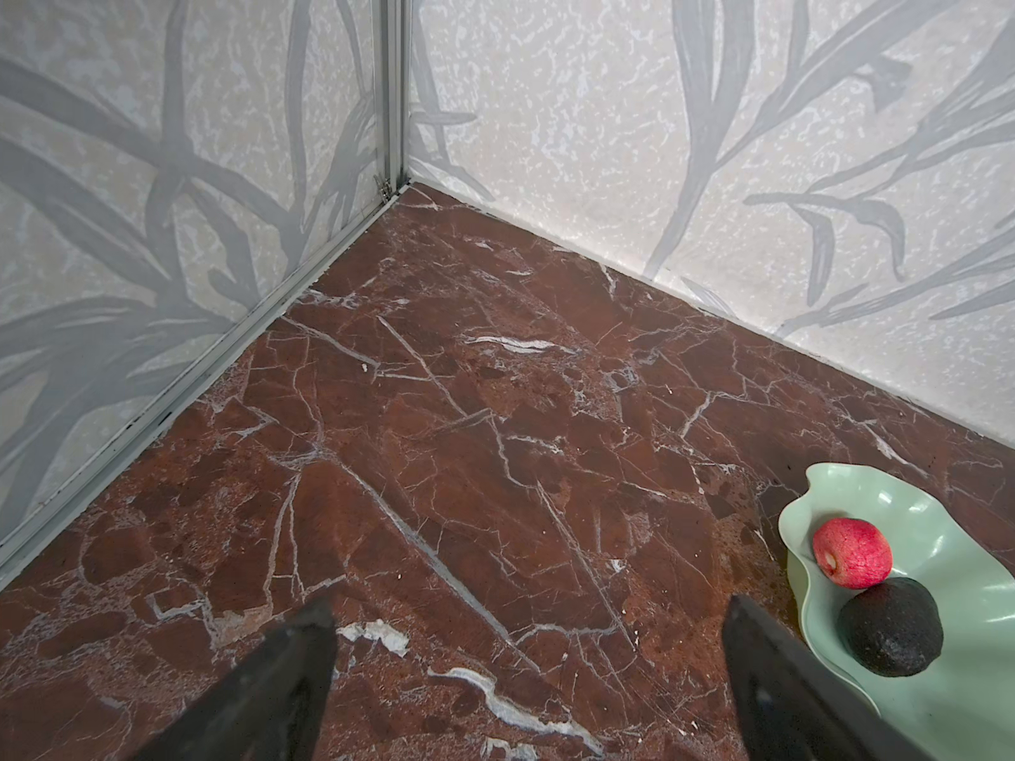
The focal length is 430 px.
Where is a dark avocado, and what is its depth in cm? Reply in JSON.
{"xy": [887, 624], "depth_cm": 32.7}
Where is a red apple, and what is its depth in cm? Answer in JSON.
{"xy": [853, 553], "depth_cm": 35.8}
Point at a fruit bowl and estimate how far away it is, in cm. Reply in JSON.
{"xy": [984, 706], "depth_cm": 33.6}
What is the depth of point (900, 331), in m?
0.561
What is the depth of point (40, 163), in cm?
25.6
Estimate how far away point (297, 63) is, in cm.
40.5
